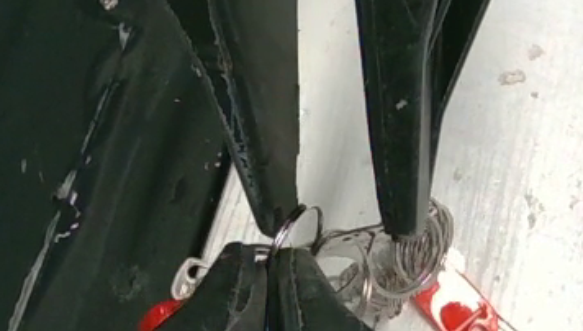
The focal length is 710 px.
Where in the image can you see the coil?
(402, 267)

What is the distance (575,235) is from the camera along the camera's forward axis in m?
0.29

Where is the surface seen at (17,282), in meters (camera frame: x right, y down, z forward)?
(-0.117, 0.050, 0.300)

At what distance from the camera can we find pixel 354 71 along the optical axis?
321 mm

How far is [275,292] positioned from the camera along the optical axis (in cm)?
12.0

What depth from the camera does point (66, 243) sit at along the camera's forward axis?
0.30 metres

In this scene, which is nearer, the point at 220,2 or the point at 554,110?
the point at 220,2

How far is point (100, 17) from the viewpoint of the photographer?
0.34 metres

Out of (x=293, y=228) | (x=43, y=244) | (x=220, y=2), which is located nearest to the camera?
(x=220, y=2)

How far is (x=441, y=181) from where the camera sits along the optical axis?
0.30 meters

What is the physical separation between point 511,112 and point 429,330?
0.10 metres

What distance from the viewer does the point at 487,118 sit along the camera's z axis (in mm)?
309

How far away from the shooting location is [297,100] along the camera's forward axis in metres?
0.16

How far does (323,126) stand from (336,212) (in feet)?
0.13

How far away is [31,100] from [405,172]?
0.790ft

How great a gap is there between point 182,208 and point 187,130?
3.6cm

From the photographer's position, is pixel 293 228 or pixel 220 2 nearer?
pixel 220 2

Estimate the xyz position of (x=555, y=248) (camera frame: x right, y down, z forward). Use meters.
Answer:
(0.107, 0.034, 0.290)
